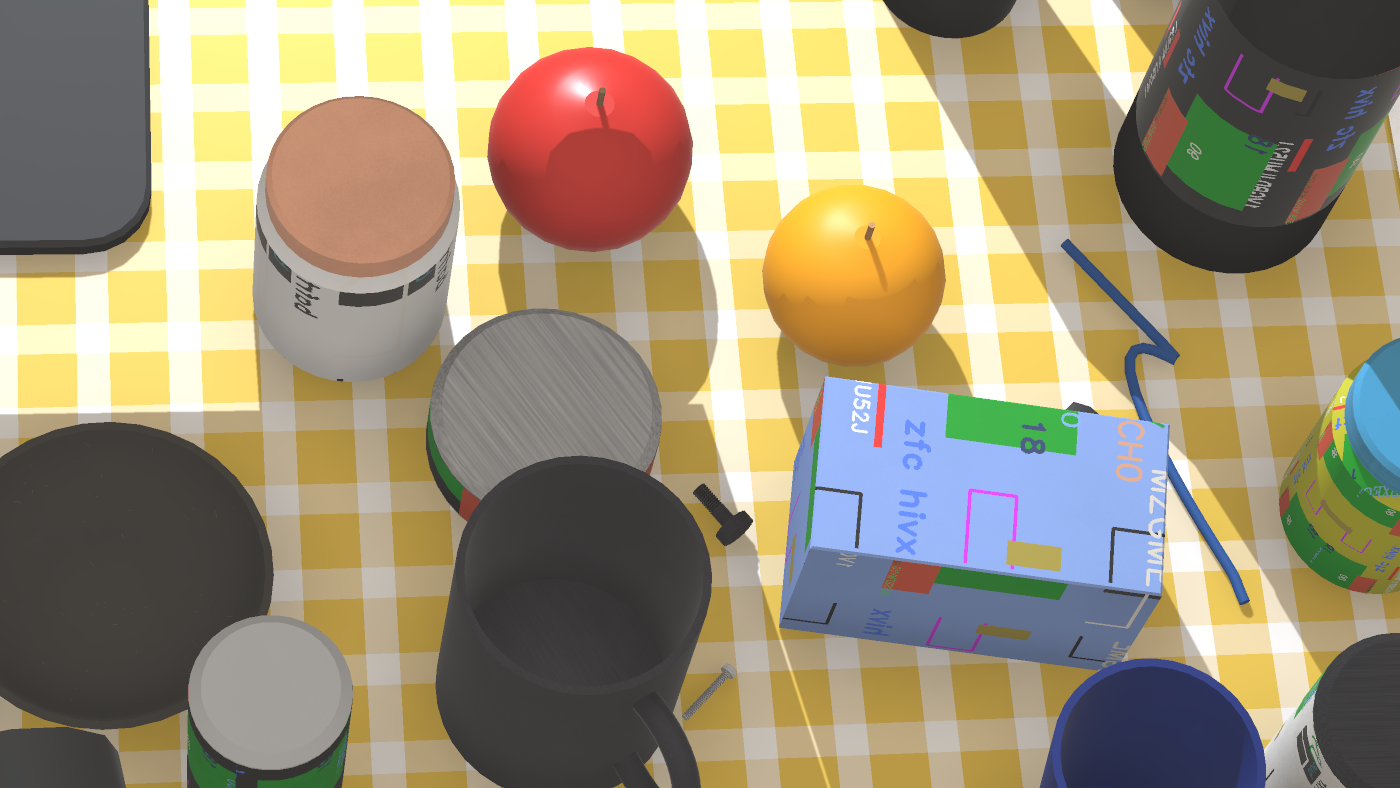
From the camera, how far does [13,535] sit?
1390 millimetres

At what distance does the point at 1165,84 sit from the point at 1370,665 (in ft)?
0.826

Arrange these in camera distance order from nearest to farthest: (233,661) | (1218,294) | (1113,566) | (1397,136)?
(233,661)
(1113,566)
(1218,294)
(1397,136)

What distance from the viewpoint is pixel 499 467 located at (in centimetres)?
139.5

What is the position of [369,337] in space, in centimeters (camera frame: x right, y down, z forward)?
(-12.0, -2.0, 140.1)

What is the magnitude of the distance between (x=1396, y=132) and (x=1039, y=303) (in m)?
0.911

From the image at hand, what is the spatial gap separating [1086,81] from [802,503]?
244 mm

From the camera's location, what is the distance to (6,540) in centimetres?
138.8

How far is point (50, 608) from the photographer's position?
1.385 metres

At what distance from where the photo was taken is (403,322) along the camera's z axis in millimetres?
1400

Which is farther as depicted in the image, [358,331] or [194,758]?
[358,331]

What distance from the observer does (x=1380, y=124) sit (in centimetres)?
143.1

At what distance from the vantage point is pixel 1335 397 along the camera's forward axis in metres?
1.400

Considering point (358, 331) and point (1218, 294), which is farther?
point (1218, 294)

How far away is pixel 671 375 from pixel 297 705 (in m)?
0.268

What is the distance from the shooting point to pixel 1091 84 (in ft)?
5.035

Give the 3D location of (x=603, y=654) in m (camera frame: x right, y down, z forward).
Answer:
(-0.035, 0.095, 1.404)
